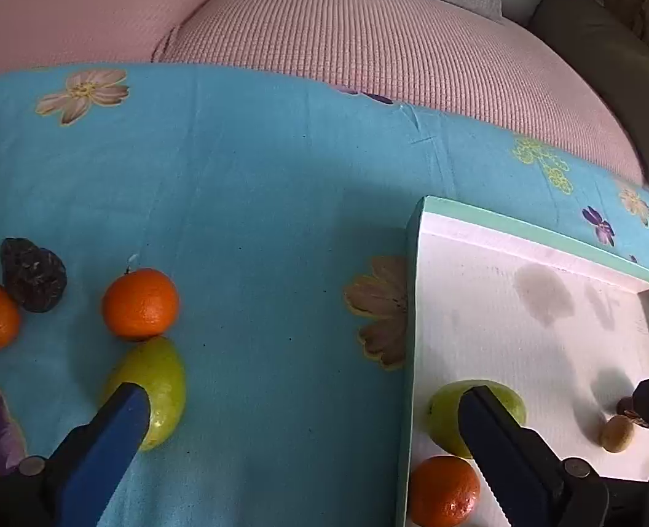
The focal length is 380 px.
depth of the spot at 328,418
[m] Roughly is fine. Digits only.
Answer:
0.17
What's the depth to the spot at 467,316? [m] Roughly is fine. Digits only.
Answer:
0.22
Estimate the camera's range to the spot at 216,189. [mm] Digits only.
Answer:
230
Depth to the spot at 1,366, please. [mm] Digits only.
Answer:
141
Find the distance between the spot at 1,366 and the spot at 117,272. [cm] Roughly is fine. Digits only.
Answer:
9
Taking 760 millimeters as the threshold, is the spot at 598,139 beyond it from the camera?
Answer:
no
